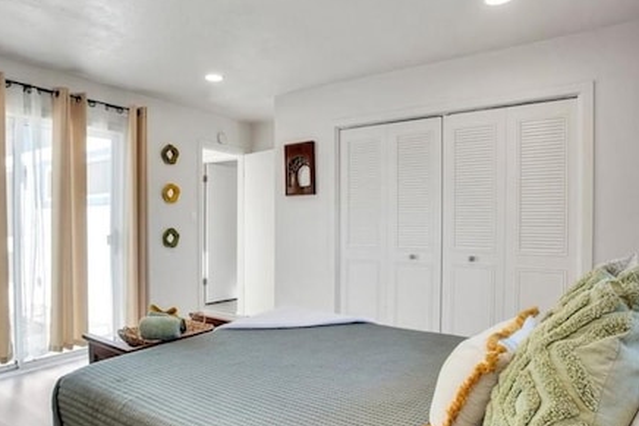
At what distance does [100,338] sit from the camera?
7.46ft

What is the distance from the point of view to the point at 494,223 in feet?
11.3

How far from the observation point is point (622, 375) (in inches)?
35.6

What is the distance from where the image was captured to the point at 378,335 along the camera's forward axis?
226cm

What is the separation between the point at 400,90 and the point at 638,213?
1.84 meters

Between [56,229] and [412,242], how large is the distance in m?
2.92

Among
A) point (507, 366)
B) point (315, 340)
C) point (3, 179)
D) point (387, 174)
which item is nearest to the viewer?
point (507, 366)

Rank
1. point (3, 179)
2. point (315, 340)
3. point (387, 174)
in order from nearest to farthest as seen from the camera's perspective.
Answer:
point (315, 340)
point (3, 179)
point (387, 174)

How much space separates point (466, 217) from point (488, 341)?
93.8 inches

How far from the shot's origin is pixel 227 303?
6255 mm

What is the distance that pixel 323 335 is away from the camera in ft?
7.31

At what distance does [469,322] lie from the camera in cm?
352

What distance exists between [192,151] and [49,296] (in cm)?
214

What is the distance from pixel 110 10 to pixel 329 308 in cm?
292

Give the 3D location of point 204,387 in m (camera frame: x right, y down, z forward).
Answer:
(-0.40, 0.61, 1.46)

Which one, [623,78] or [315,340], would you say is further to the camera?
[623,78]

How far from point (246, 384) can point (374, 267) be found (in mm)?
2522

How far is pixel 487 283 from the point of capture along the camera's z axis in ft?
11.4

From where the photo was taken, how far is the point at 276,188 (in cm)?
446

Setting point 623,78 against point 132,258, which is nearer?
point 623,78

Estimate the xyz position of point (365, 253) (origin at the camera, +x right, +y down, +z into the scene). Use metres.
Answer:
(0.39, 0.37, 3.97)

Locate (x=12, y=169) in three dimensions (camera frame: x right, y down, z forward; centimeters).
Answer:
(-241, -35, 319)

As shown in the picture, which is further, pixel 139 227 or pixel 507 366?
pixel 139 227
